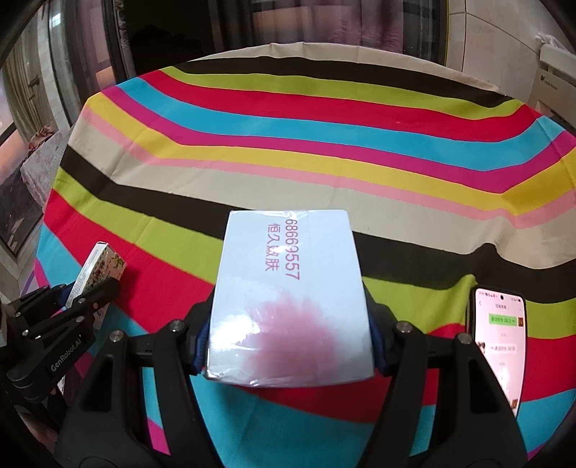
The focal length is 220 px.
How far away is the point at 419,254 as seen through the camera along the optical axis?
17.2cm

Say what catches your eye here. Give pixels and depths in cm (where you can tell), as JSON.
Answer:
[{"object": "smartphone", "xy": [499, 341]}, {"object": "wide white box", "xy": [289, 298], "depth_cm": 8.6}]

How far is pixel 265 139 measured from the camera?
0.339 metres

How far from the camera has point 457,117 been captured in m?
0.285

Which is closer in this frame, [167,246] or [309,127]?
[167,246]

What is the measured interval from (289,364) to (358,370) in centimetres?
2.6

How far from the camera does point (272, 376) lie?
66 millimetres

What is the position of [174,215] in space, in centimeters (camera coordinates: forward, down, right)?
(22.8, -1.2, -13.4)

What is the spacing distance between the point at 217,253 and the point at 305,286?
0.124 meters

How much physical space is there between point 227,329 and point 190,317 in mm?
17

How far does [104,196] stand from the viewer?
280 millimetres

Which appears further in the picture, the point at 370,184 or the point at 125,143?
the point at 125,143

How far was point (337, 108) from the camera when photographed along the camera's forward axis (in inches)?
14.08

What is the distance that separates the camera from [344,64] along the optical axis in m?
0.333

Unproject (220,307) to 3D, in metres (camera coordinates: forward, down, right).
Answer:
(0.083, 0.034, -0.030)

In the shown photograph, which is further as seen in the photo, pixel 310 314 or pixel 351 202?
pixel 351 202

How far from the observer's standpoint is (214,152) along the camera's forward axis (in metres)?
0.323

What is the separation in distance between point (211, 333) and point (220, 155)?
29.2 centimetres
